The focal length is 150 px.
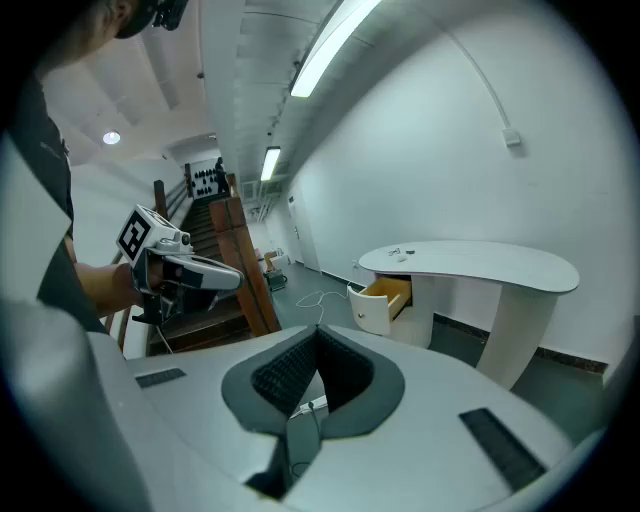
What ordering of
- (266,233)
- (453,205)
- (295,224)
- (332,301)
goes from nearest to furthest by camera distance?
(453,205)
(332,301)
(295,224)
(266,233)

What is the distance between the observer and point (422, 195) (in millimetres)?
1006

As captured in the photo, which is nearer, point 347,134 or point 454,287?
point 454,287

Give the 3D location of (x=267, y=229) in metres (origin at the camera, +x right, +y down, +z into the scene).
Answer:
(-1.999, -0.896, 5.522)

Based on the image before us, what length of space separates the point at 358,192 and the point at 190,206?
4.583 metres

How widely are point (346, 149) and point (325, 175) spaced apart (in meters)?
0.613

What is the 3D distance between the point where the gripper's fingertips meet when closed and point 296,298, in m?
2.490

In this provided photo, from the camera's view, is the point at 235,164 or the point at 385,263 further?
the point at 235,164

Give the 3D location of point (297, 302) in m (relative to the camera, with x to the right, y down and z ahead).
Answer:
(-0.359, 0.779, 2.306)

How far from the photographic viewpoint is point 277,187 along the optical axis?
4.177 meters

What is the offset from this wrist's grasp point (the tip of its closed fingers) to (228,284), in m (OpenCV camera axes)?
(-0.113, -0.012, 0.072)

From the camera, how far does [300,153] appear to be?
260.9 cm

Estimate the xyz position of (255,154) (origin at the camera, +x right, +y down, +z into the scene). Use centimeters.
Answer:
(-121.7, -185.5, 242.6)

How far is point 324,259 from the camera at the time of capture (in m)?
2.995

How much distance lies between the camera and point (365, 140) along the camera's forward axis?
1.289 meters

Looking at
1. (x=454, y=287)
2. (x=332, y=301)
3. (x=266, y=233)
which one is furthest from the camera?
(x=266, y=233)

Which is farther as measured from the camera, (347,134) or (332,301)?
(332,301)

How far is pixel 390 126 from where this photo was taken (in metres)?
1.000

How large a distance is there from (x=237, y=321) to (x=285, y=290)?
1.502 metres

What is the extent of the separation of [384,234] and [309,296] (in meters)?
1.545

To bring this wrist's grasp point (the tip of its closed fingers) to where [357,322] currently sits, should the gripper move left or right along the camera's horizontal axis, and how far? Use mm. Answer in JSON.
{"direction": "right", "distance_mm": 211}

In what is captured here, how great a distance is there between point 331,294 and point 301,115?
8.963 ft

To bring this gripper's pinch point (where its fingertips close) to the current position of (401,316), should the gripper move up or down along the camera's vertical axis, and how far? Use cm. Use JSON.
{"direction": "down", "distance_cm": 33.3}

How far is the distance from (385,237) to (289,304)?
1707mm

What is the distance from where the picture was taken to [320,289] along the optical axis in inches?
102.24

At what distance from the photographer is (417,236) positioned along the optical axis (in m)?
1.151

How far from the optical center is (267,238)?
18.174 ft
